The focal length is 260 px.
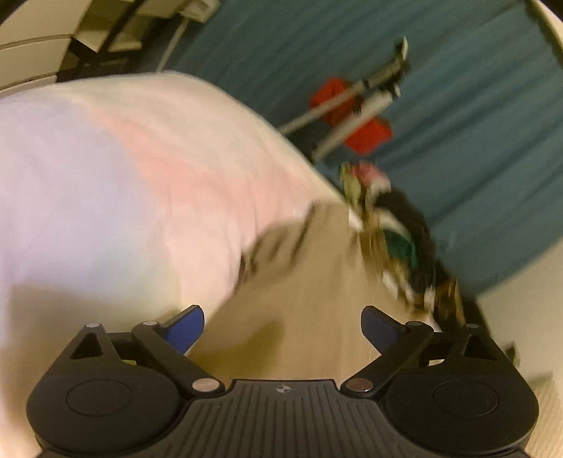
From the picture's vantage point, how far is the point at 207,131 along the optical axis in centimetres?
28.6

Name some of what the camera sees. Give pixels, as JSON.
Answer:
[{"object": "tan T-shirt", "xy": [316, 282]}]

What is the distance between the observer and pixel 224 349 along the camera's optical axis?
17.0 cm

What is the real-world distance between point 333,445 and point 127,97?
31.3 centimetres

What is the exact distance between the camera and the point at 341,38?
3.607 ft

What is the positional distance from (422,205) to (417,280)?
558 mm

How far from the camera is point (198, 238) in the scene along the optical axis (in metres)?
0.20

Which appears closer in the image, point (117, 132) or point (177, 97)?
point (117, 132)

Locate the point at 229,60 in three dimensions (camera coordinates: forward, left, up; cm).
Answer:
(125.2, 34.3, 109.2)

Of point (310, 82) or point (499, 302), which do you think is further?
point (499, 302)

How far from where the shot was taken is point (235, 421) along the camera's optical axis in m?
0.05

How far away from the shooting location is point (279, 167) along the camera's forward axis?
37.5 centimetres

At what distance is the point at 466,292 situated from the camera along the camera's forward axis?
1808 mm

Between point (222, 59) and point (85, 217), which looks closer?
point (85, 217)

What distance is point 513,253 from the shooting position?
59.94 inches

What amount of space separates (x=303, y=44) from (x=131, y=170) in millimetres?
1452

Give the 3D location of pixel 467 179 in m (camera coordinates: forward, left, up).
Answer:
(1.345, -1.104, 0.423)

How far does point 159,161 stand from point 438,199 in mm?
1648
